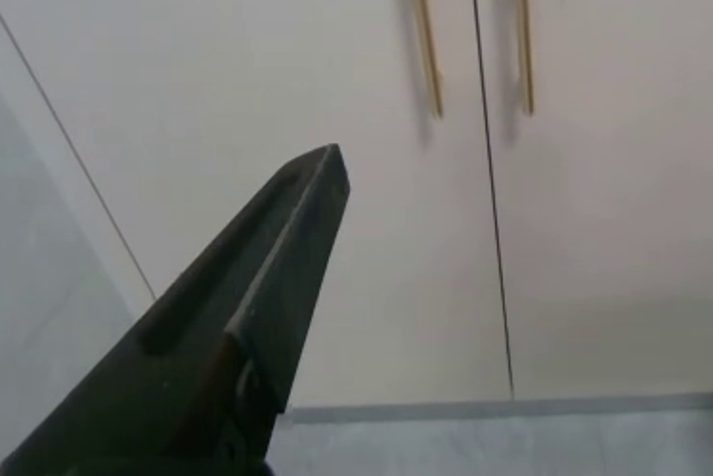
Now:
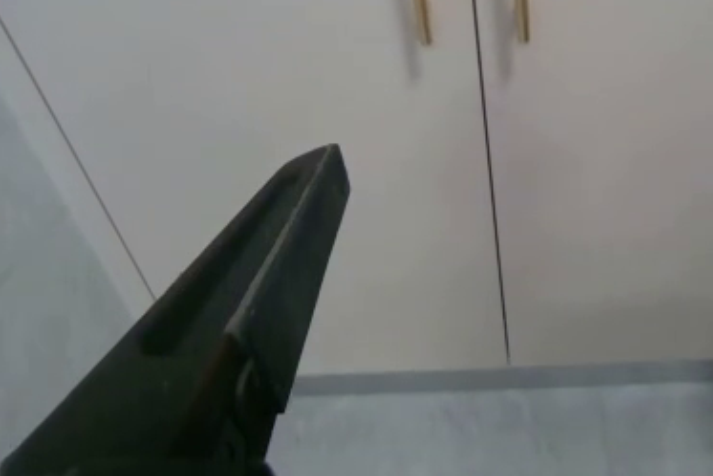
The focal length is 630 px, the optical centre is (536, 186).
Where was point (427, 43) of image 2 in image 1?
[438, 111]
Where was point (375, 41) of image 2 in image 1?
[389, 107]
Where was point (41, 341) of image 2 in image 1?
[74, 382]
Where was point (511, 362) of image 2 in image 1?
[514, 393]
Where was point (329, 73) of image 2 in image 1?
[346, 136]
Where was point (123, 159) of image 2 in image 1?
[151, 212]
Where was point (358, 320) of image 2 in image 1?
[369, 355]
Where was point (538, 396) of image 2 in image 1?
[540, 424]
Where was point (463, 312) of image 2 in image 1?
[469, 348]
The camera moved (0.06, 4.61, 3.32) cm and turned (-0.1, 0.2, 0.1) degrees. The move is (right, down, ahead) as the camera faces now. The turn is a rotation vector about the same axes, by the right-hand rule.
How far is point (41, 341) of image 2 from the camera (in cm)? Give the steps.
Same point in image 1: (74, 382)
Lens distortion: too large to triangulate
Depth ~ 52.8 cm
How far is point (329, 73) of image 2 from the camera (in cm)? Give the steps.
Same point in image 1: (346, 136)
Lens distortion: small
Corrected for the turn = (346, 136) rotated by (0.1, -0.2, -0.1) degrees = (343, 135)
Disparity in y = 135 - 73 = 62 px
Pixels from centre = 135 - 186 = -51 px
Depth = (focal length * move down - pixels from centre * move ahead) / disparity = (630 * 4.61 - (-51) * 3.32) / 62 = (2904.3 - (-169.32)) / 62 = 3073.62 / 62 = 49.6 cm
